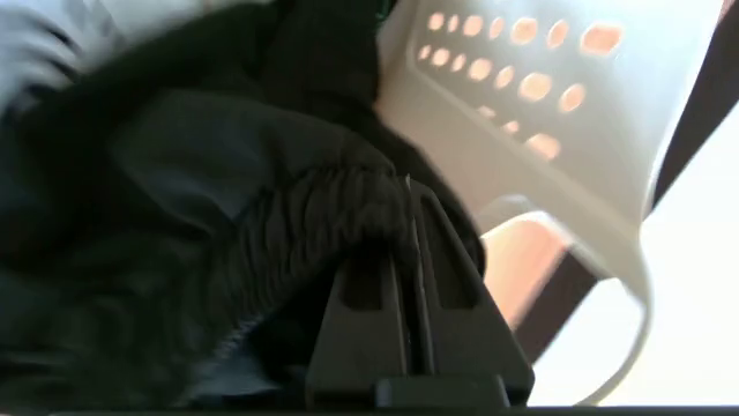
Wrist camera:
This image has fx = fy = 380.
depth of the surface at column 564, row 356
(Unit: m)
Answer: Roughly 0.646 m.
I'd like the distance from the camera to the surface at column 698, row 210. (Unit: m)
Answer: It's roughly 0.530 m from the lens.
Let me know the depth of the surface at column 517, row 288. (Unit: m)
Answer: Its depth is about 0.697 m.
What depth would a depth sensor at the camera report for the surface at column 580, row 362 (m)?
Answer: The depth is 0.618 m.
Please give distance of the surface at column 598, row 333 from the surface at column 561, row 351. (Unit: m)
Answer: Best guess: 0.075 m.
